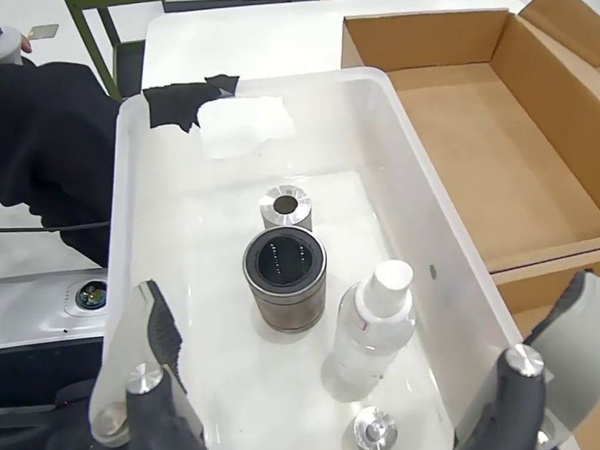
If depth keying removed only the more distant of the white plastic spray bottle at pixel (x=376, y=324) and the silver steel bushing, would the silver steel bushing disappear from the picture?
yes

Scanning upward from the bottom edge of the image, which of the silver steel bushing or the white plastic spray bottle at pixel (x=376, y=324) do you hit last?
the silver steel bushing

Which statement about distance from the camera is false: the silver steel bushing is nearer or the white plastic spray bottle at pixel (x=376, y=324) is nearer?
the silver steel bushing is nearer

